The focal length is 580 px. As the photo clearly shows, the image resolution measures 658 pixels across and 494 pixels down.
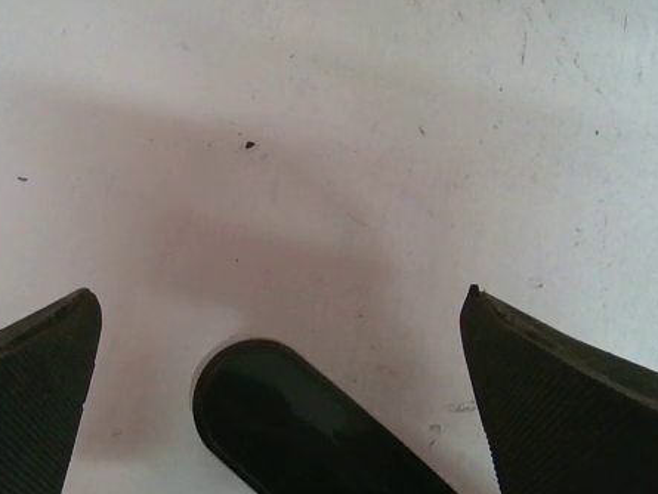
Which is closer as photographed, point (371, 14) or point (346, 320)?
point (346, 320)

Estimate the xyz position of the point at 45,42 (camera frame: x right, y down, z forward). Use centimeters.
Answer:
(-10.7, -7.7, 20.9)

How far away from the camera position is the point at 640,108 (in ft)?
0.72

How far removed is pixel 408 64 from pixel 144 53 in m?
0.10

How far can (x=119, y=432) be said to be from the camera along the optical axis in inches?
6.69

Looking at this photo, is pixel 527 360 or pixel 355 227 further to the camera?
pixel 355 227

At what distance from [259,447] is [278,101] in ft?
0.43

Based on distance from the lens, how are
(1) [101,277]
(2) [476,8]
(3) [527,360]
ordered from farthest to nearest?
(2) [476,8] > (1) [101,277] > (3) [527,360]

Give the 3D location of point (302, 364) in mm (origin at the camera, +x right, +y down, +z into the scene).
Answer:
(-6, 25, 124)

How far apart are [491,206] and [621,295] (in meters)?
0.05

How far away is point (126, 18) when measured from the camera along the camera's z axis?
8.44 inches

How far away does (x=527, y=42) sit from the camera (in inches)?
8.84

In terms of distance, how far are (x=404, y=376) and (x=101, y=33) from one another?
16.5 centimetres

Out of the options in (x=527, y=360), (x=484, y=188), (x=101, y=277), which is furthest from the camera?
(x=484, y=188)

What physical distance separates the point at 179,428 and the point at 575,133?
0.17 metres

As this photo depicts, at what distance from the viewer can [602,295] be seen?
0.643 ft

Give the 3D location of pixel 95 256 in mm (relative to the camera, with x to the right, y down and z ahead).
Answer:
(-77, 3, 186)

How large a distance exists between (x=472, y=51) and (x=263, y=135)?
8.6cm

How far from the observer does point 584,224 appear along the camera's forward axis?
0.666ft

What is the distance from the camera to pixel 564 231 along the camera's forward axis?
0.20m

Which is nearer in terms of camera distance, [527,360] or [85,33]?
[527,360]

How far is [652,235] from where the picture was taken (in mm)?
204

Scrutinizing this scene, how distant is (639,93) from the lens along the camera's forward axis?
0.22 metres
